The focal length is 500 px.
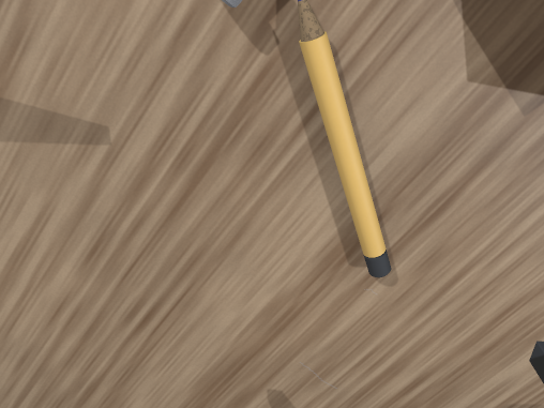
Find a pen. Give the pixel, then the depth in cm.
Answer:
(342, 137), 15.3 cm

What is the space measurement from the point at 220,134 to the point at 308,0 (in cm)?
4.8

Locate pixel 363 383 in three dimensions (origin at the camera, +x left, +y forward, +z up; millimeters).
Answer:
(-40, 217, -78)

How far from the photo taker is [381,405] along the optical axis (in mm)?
224

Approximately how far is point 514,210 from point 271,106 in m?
0.093

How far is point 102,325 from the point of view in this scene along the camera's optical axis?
0.198 m

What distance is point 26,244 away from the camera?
179 mm

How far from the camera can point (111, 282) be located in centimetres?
18.8

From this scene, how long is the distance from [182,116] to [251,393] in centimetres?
12.9

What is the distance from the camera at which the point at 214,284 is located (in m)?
0.189

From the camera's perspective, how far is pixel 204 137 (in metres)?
0.160

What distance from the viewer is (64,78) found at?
150 millimetres

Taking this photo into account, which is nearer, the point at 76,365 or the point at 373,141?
the point at 373,141

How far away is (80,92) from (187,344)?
0.109m

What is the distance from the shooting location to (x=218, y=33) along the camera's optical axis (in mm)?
145

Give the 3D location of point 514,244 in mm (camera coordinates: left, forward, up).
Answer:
(-88, 183, -15)
